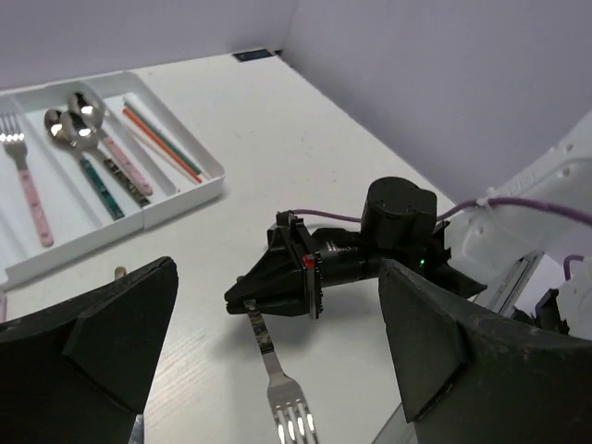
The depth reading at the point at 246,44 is 824 millimeters.
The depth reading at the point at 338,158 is 684 millimeters.
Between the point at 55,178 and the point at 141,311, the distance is 449 millimeters.
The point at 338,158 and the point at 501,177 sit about 318 millimeters from each other.
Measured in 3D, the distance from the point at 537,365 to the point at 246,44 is 896 millimeters.
